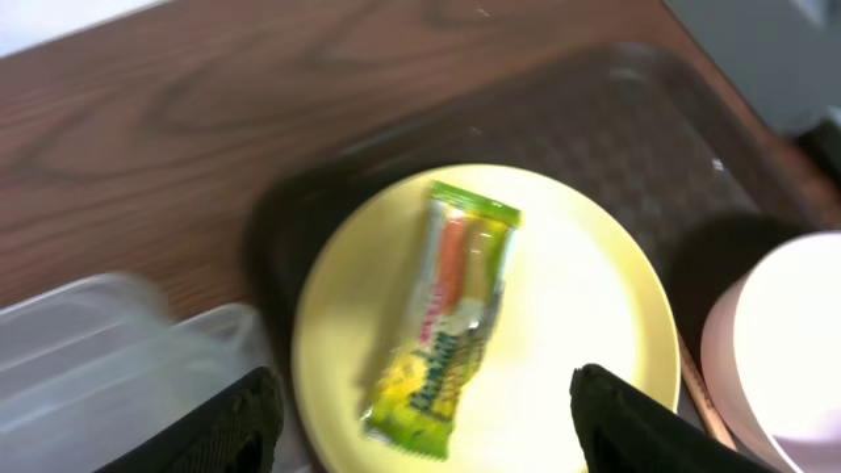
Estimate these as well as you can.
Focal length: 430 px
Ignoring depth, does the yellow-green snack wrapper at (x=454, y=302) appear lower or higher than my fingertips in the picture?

higher

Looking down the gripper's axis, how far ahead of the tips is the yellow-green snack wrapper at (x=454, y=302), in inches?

4.7

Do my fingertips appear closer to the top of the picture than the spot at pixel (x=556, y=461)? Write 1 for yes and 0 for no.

1

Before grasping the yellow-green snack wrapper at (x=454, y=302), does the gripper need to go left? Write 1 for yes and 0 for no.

0

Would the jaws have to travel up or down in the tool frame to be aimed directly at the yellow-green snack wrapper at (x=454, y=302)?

down

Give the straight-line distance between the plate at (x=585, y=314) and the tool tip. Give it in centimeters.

16.2

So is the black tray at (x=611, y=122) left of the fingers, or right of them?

right

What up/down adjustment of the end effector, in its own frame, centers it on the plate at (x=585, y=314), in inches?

down: 2.6

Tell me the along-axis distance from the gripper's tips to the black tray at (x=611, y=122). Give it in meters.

0.210

